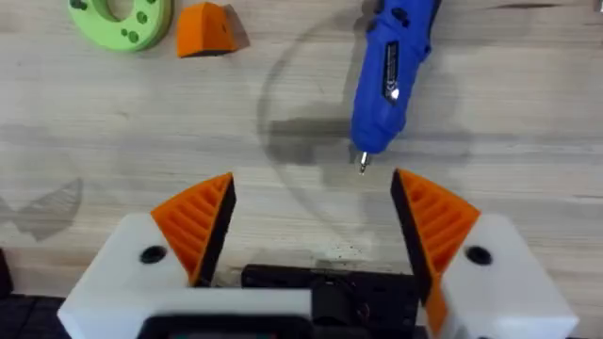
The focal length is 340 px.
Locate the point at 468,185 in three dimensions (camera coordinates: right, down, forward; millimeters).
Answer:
(164, 21, 346)

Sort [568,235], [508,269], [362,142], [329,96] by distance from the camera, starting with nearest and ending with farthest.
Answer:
[508,269] < [362,142] < [329,96] < [568,235]

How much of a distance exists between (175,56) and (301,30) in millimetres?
123

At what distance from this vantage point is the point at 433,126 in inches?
13.02

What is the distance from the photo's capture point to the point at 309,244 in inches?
15.05

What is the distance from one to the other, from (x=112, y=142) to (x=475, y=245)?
36.1cm

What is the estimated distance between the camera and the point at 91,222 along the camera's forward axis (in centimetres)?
39.6

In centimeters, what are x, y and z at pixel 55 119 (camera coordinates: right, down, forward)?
(-26.1, -4.7, 35.9)

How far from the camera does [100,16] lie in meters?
0.304

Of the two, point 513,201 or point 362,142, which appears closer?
point 362,142

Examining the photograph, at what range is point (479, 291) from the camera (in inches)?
3.99

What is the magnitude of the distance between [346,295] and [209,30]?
29.1cm

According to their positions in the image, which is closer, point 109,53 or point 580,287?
point 109,53

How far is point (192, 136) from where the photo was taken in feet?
1.158

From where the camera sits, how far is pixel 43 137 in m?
0.366

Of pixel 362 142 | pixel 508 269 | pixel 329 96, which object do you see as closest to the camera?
pixel 508 269

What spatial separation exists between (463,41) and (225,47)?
20.7 centimetres

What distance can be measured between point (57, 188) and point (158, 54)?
0.199m

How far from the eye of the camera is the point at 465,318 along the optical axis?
92 millimetres

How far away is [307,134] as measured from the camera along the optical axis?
34.3 centimetres

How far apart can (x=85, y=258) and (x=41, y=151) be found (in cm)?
13.5

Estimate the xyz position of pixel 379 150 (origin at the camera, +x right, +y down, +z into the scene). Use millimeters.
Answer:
(65, -13, 303)

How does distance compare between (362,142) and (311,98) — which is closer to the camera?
(362,142)
